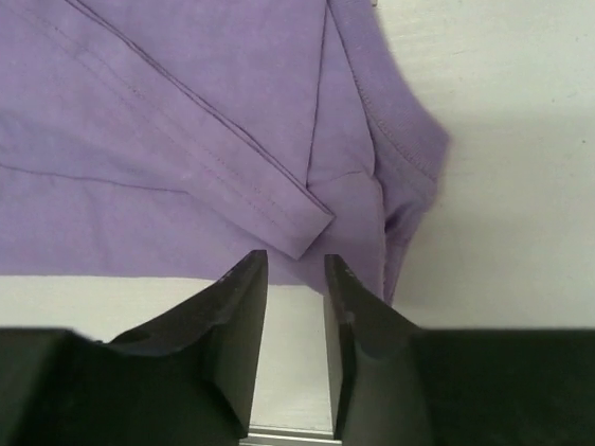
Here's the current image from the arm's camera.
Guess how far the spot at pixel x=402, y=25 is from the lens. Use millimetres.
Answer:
About 158mm
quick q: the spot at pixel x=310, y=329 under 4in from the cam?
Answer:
No
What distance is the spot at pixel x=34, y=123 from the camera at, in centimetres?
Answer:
About 21.0cm
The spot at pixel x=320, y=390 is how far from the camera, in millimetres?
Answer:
About 246mm
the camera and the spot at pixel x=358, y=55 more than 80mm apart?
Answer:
Yes
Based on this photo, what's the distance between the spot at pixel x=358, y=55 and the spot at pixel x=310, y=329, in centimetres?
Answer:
About 14.2cm
